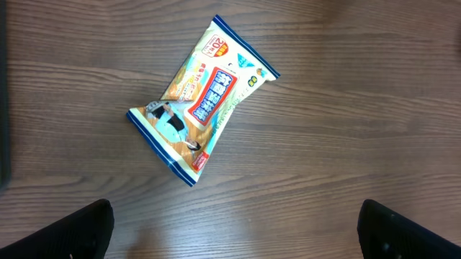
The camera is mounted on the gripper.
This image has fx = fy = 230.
fingertips—the snack bag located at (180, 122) distance? Roughly is fine. Answer: 247 mm.
